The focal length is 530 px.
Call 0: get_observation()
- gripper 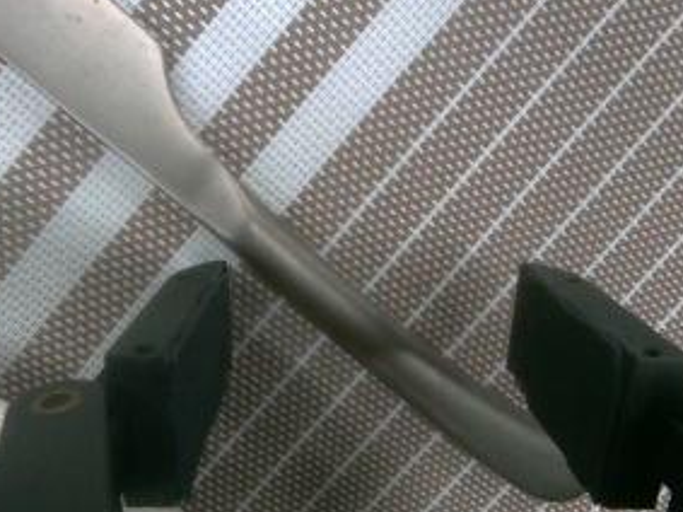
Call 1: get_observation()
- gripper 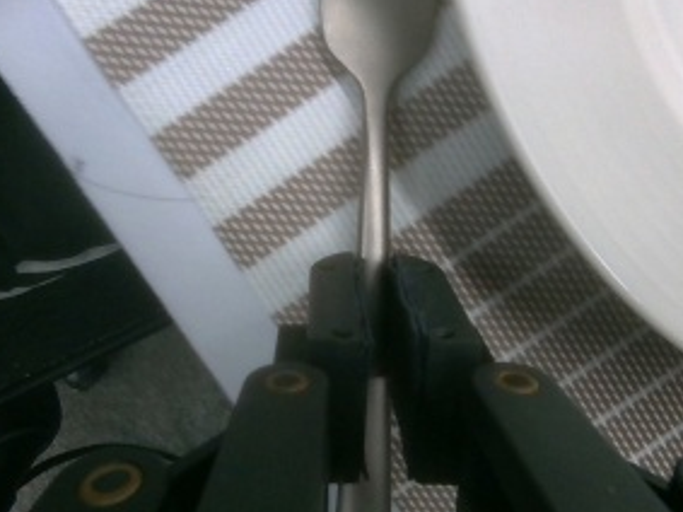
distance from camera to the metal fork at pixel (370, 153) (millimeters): 109
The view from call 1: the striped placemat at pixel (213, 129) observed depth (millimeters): 110
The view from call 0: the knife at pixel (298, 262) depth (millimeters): 108
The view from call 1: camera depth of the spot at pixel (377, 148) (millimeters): 109
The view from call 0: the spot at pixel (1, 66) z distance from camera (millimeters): 93
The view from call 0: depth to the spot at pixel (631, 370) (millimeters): 69
